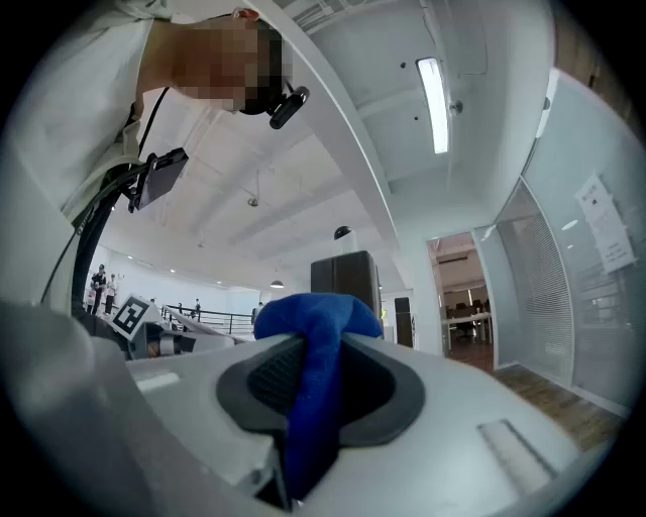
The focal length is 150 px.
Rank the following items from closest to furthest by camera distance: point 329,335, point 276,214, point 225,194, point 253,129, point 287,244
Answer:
point 329,335 → point 253,129 → point 225,194 → point 276,214 → point 287,244

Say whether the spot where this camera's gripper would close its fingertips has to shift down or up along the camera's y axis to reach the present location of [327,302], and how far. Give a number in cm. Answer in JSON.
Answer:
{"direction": "up", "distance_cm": 2.1}

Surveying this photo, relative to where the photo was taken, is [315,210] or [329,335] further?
[315,210]

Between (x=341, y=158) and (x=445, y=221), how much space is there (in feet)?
8.212

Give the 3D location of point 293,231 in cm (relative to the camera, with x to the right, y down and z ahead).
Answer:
(-76.0, -64.2, 372.8)

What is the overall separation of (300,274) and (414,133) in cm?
521.1

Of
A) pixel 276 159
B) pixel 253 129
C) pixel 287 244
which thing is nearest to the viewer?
pixel 253 129

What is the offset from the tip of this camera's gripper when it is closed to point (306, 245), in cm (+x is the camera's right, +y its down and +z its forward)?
(-48.1, -38.0, 414.8)

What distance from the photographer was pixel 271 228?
3.597 meters

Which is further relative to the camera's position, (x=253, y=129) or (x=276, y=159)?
(x=276, y=159)

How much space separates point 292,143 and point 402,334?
2.899 m

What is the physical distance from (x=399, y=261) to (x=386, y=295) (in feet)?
12.663

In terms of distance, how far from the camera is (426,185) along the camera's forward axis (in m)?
2.584

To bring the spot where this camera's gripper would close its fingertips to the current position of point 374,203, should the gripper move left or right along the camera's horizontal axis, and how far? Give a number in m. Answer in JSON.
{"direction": "right", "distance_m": 0.519}

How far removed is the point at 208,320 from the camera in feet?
13.551

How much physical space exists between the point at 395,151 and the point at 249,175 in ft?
8.482

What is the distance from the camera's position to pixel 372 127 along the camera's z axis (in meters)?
1.878

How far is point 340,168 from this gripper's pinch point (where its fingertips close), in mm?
1226

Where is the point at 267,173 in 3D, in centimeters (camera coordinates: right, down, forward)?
(-96.8, -146.7, 237.3)

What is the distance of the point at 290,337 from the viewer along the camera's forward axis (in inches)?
3.63

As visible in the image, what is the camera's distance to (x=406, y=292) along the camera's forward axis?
5616mm

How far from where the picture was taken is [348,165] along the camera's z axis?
41.05 inches

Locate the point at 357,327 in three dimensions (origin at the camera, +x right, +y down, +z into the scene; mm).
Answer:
(26, 53, 107)

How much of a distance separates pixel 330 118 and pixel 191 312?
5842mm

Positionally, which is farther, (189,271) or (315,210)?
(189,271)

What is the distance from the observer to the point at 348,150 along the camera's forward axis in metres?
0.932

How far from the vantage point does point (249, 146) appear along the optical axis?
194.1cm
